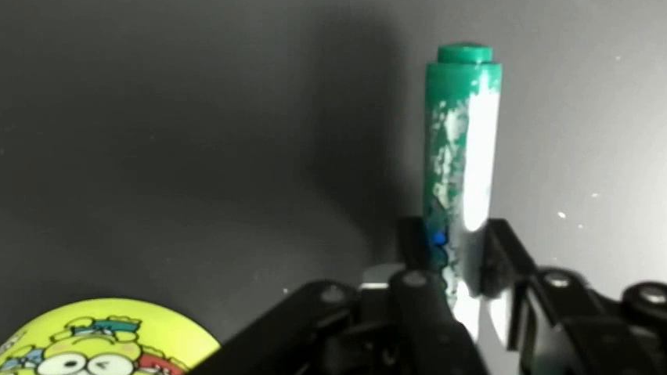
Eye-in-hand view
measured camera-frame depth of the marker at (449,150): 14.9 cm
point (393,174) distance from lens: 18.1 cm
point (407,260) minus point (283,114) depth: -2.8 cm
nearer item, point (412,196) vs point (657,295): point (657,295)
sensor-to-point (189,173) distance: 17.5 cm
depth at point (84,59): 16.4 cm
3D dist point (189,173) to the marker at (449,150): 7.8 cm
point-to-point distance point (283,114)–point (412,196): 4.9 cm
